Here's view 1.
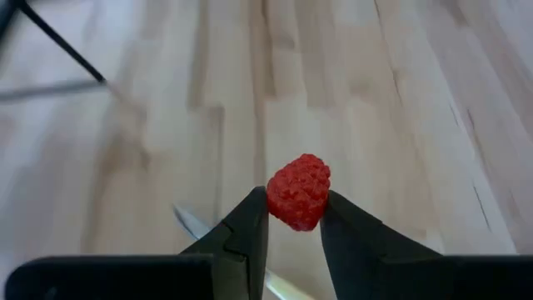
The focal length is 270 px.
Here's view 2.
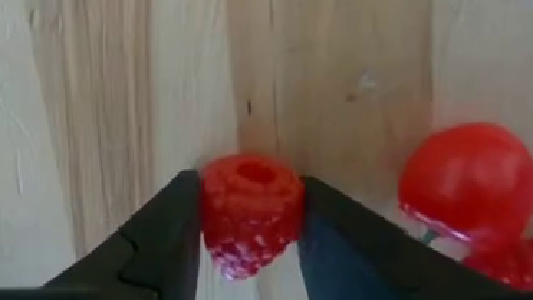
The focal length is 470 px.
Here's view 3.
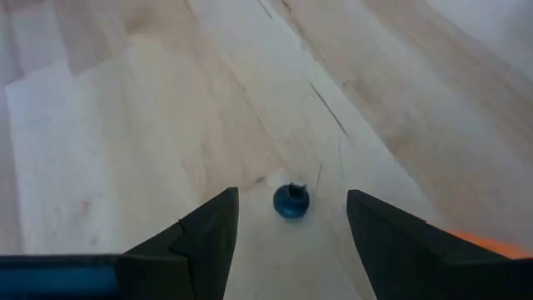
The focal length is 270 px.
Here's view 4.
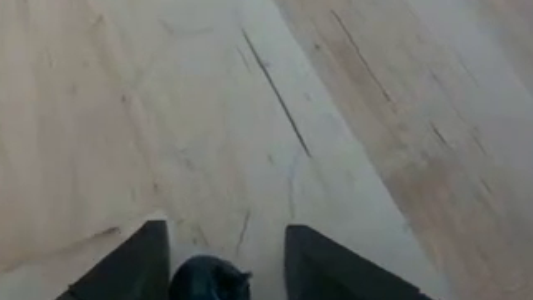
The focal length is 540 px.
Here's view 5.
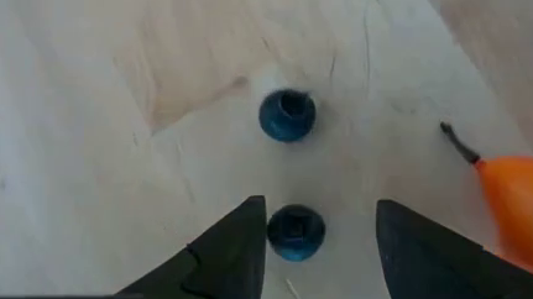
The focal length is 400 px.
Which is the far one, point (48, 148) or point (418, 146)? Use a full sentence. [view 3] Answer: Of point (48, 148) and point (418, 146), the more distant from the viewpoint is point (48, 148).
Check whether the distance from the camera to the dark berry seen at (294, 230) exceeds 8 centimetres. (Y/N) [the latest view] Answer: Y
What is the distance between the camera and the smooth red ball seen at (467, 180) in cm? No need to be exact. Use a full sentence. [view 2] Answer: The image puts the smooth red ball seen at (467, 180) at a depth of 10 centimetres.
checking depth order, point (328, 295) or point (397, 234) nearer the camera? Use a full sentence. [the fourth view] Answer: The nearer to the camera, of point (328, 295) and point (397, 234), is point (328, 295).
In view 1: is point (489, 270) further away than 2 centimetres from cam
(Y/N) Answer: Y
